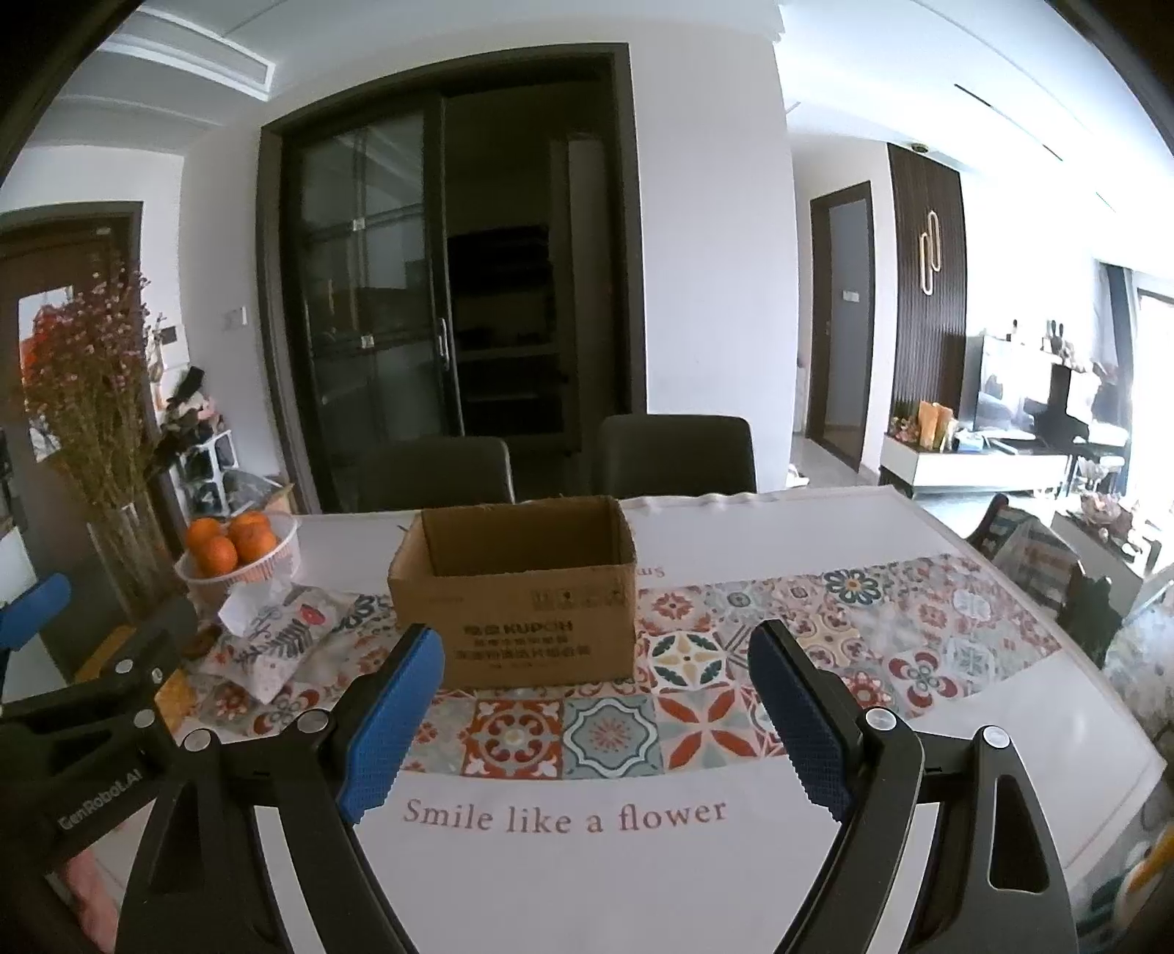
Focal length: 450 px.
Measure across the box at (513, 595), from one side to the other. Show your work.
True size ≈ 20.5 cm
Edge pixels: (506, 504), (520, 686)
Size in the image = √((520 - 506)² + (686 - 504)²) = 183 px
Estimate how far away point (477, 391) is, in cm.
182.6
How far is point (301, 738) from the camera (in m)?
0.064
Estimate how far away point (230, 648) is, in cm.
40.1
